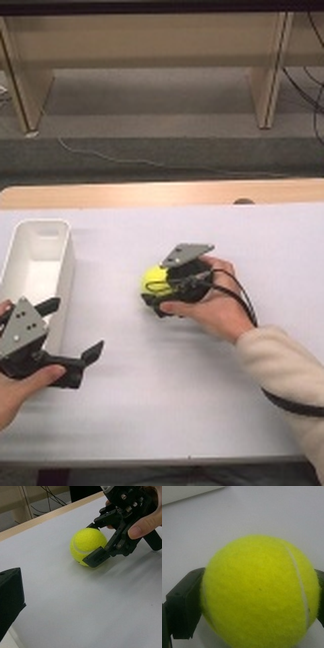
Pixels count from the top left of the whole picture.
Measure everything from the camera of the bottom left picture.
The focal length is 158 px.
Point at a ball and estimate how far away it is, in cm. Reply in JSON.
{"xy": [88, 545], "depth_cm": 24.9}
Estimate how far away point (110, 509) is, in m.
0.285
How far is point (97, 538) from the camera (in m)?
0.253
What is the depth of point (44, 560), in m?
0.313
